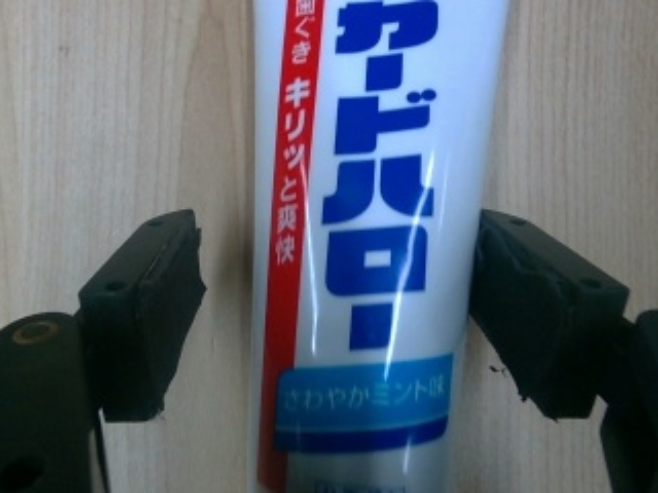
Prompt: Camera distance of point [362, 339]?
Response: 8.1 cm.

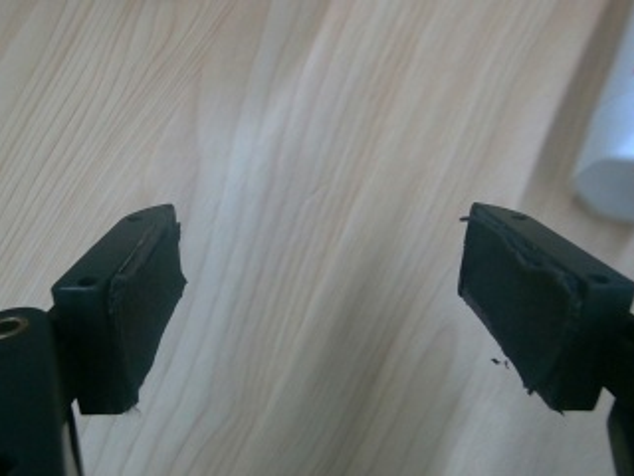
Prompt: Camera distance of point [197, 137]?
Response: 17.2 cm.

